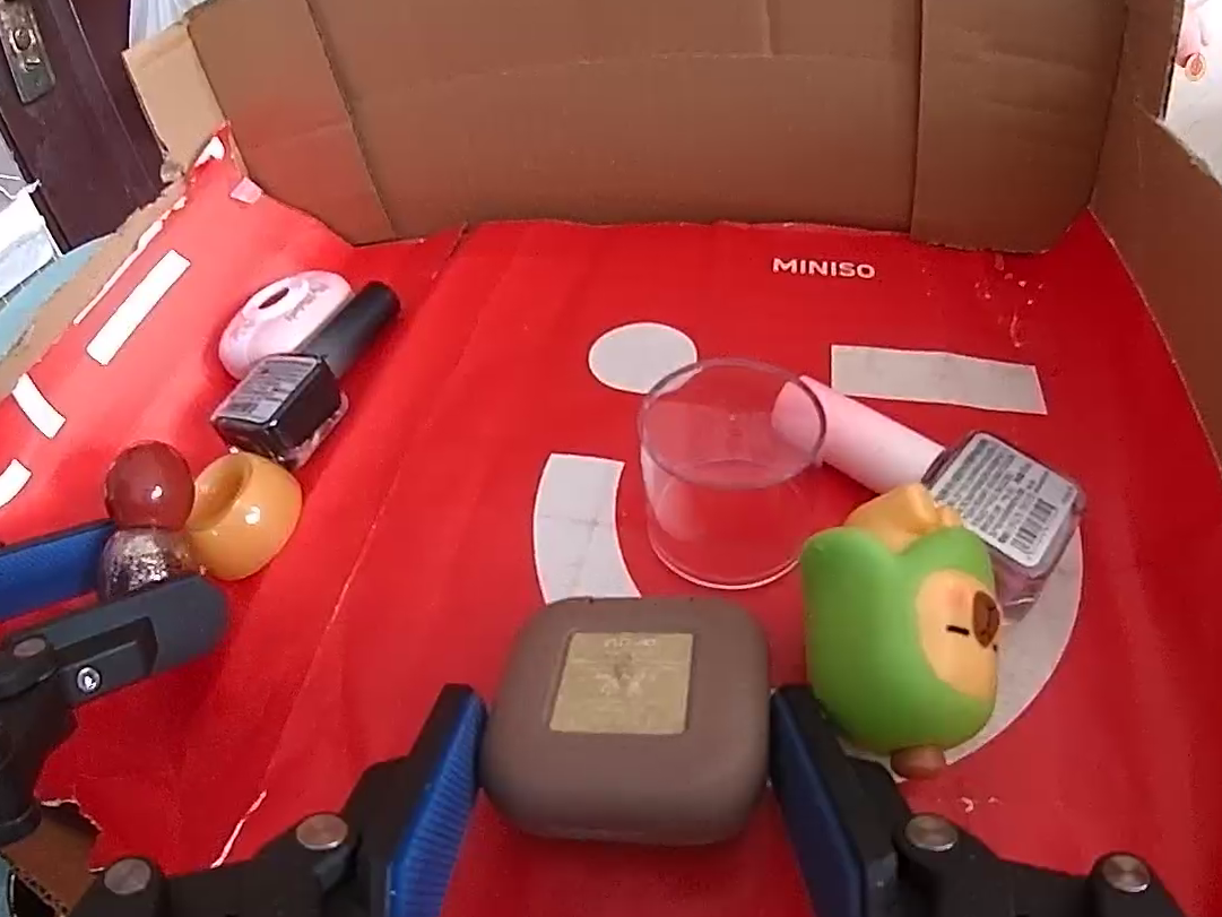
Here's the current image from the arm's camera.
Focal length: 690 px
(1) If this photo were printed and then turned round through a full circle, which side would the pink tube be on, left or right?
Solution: right
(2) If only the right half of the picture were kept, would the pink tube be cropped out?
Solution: no
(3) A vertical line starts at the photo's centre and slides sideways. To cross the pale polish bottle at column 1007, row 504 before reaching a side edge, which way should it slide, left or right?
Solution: right
